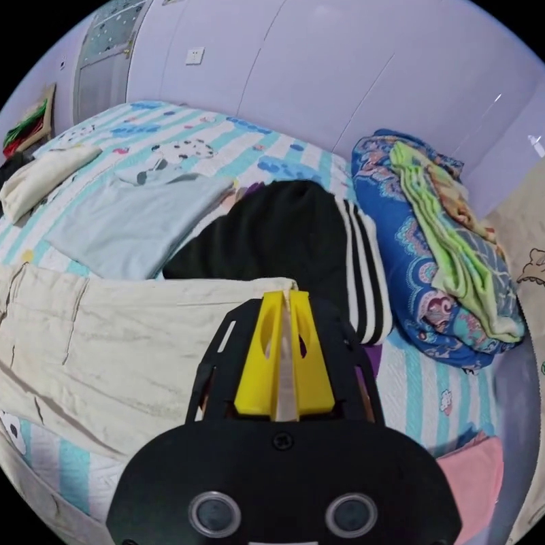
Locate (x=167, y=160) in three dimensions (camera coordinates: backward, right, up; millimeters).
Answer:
(-481, -315, 339)

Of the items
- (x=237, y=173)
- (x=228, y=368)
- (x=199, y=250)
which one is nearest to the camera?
(x=228, y=368)

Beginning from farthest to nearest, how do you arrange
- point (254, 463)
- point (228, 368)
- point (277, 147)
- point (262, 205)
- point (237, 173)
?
point (277, 147) > point (237, 173) > point (262, 205) > point (228, 368) > point (254, 463)

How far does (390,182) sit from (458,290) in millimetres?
459

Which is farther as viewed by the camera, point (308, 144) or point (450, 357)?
point (308, 144)

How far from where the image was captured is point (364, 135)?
804mm

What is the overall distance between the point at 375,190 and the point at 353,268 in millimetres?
447

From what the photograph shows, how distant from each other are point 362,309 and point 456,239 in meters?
0.315

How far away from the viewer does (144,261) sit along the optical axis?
30.0 centimetres

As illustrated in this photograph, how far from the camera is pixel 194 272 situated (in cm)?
27.4

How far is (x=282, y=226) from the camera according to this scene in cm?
33.5

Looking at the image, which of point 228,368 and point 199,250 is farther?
point 199,250

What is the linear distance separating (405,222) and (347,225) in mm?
204

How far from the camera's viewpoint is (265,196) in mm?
379

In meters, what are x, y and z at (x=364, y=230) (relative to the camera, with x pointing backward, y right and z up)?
(-0.366, 0.188, 0.091)

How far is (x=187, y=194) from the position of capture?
40.8 cm

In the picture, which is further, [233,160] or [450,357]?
[233,160]

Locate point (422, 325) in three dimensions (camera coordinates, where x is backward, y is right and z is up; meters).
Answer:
(-0.296, 0.295, -0.098)

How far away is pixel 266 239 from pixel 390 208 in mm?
417

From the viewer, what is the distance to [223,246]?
290mm

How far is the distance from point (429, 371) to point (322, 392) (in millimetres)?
522

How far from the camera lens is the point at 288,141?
0.808m

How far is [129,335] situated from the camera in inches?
9.32
